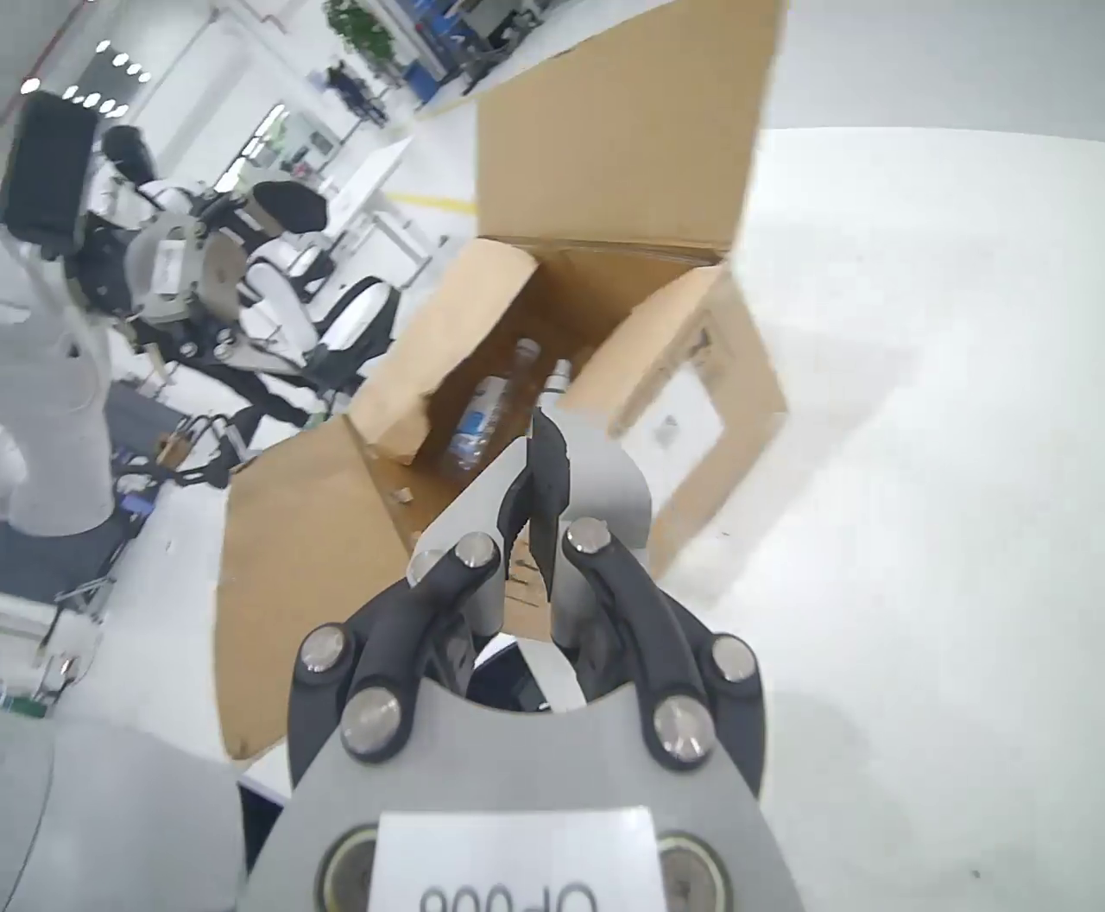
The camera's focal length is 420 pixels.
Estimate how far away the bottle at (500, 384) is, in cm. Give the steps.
Actual size: about 16.4 cm
Opposite edges: (453, 470), (526, 338)
Size in the image = sqrt((526 - 453)^2 + (470 - 338)^2) = 151 px
Distance = focal length * actual size / size in the image = 420 * 16.4 / 151 = 45.6 cm
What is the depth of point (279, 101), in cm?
481.3
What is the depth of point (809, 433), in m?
0.290
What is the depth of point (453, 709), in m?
0.059
